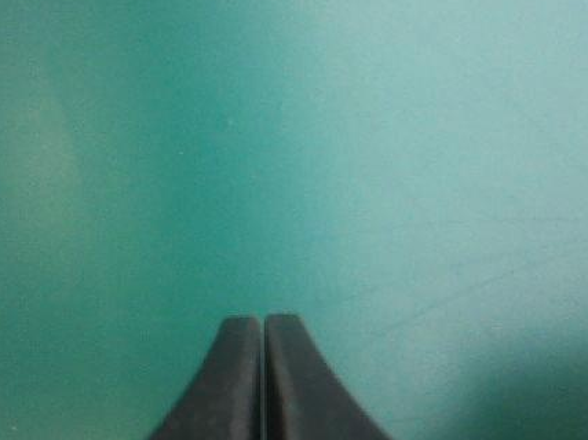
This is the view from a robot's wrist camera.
The image puts the surface at (76,319) at a depth of 32.1 centimeters.
In this image, the depth of the surface at (181,25) is roughly 36.5 centimeters.
The surface at (248,131) lies at roughly 34.2 centimeters from the camera.
Along the camera's viewing axis, the surface at (75,281) is 32.6 centimeters out.
A straight line from the surface at (419,150) to the surface at (501,7) would be 9.0 centimeters long.
In this image, the depth of the surface at (501,7) is roughly 35.2 centimeters.
Along the camera's viewing axis, the surface at (510,95) is 33.7 centimeters out.
As the crow flies, the surface at (181,25) to the surface at (248,131) is 7.6 centimeters.
